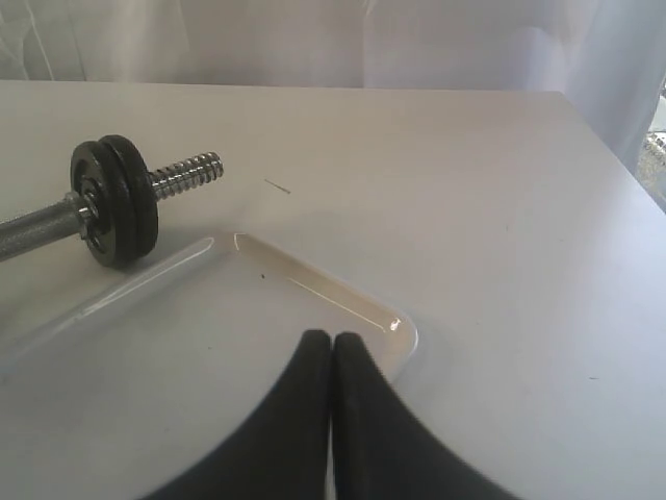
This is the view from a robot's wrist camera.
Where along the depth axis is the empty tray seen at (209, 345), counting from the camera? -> Maybe 35.4 centimetres.
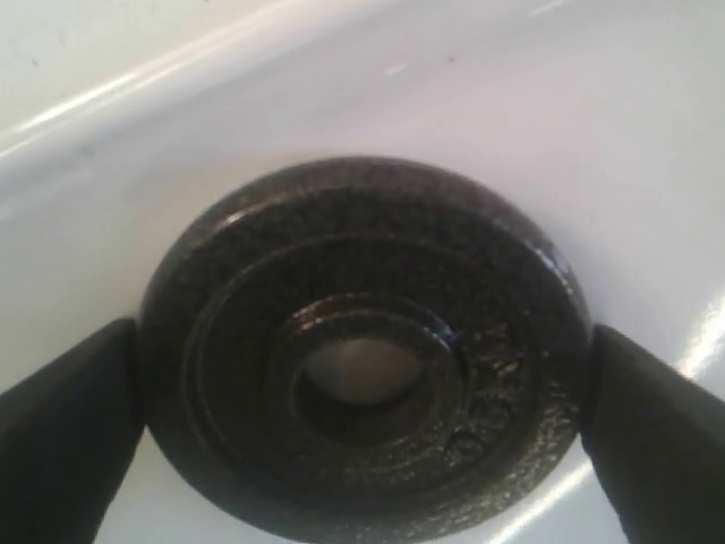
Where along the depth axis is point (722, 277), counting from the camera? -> Maybe 12.1 centimetres.
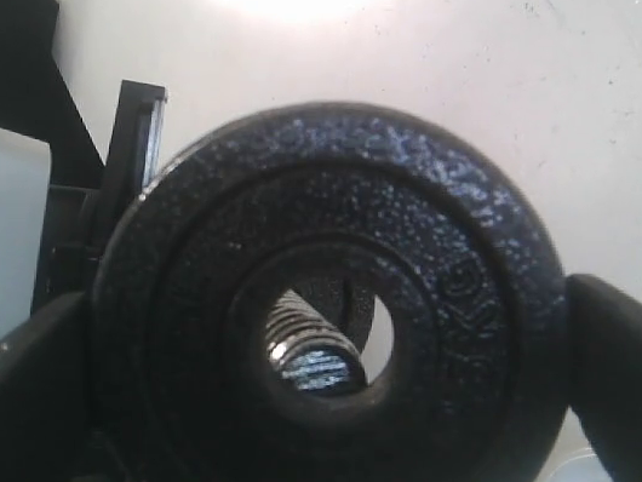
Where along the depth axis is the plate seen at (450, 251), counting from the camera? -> Maybe 9.7 centimetres.
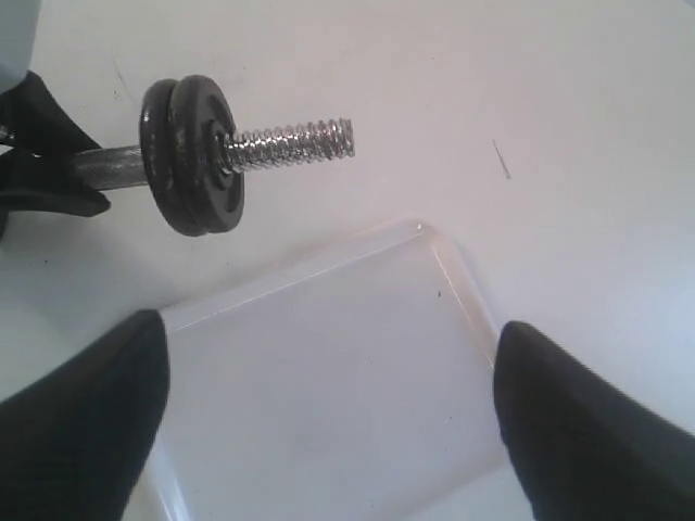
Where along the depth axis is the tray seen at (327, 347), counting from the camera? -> Maybe 41.6 centimetres.
